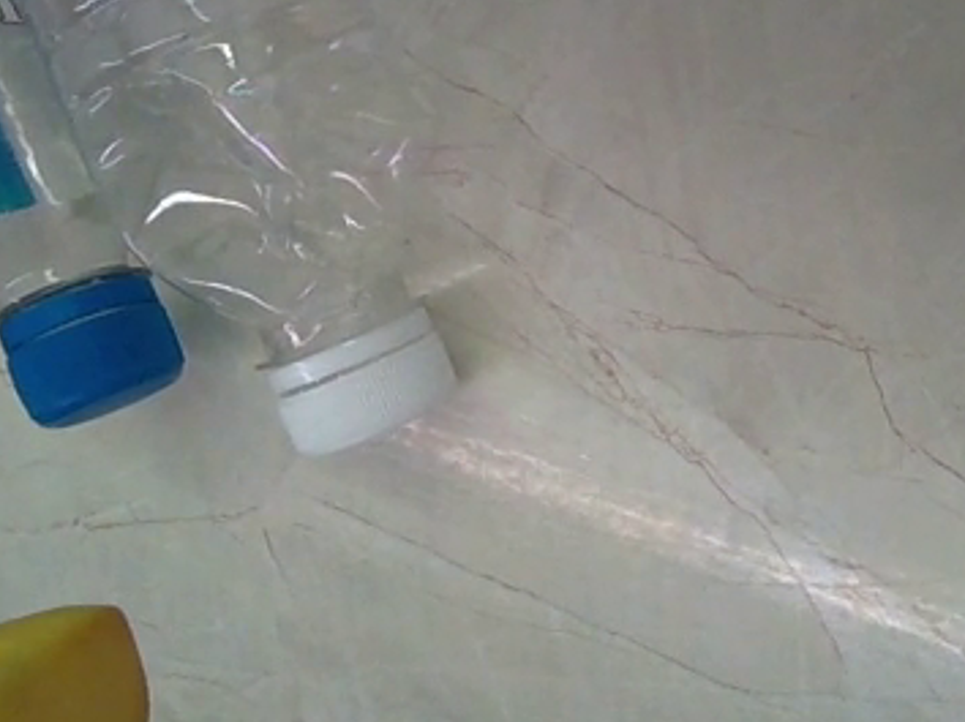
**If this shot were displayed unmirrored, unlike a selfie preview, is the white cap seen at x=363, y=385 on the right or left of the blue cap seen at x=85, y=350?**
right

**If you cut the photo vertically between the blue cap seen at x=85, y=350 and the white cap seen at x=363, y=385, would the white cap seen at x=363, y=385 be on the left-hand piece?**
no

